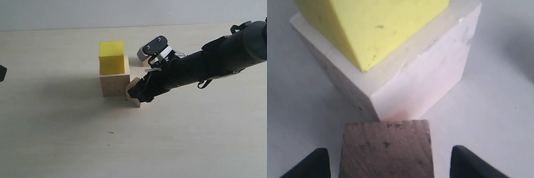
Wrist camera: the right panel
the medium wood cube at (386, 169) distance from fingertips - 0.2 inches.
